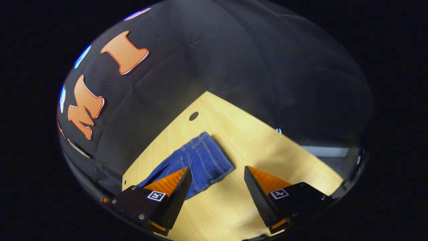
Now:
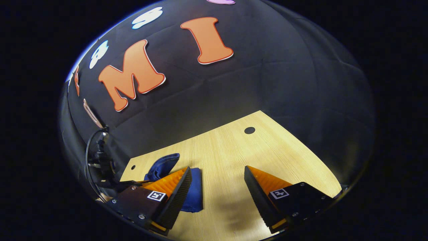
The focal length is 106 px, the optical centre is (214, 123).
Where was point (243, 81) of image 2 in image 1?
[171, 67]
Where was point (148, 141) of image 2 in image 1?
[123, 158]
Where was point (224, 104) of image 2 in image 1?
[162, 98]
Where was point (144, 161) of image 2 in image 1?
[129, 175]
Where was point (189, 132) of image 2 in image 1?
[147, 138]
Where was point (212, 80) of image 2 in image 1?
[139, 81]
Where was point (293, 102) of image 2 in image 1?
[239, 67]
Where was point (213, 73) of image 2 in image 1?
[137, 75]
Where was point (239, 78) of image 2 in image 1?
[165, 67]
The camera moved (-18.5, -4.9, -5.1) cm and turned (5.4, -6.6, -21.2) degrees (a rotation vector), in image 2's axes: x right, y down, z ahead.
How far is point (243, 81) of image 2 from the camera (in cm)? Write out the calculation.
Match in image 1: (171, 67)
Lens distortion: too large to triangulate
Estimated depth ≈ 48.0 cm
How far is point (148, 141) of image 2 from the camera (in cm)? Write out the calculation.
Match in image 1: (123, 158)
Lens distortion: too large to triangulate
Estimated depth ≈ 56.1 cm
